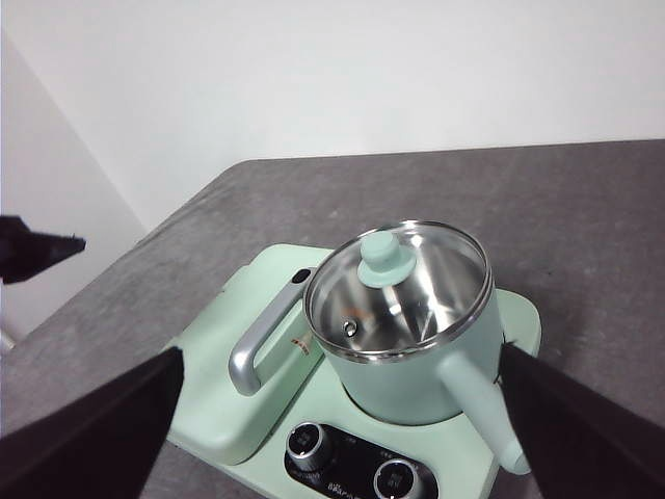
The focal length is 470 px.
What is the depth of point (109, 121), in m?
1.315
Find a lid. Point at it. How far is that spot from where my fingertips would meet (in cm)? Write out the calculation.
Where the fingertips would meet: at (344, 360), depth ≈ 12.3 cm
Lid: at (407, 285), depth ≈ 36.3 cm
Ahead = object depth − fingertip depth = 36.3 − 12.3 = 24.0 cm
Right of the fingertips ≈ 5.1 cm
Down from the fingertips ≈ -0.1 cm
Straight-line distance = √(ahead² + right² + down²) = √(24.0² + 5.1² + (-0.1)²) = 24.5 cm
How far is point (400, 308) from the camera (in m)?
0.353
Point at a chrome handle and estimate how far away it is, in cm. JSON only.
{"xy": [245, 379], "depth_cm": 41.2}
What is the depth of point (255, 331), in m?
0.427
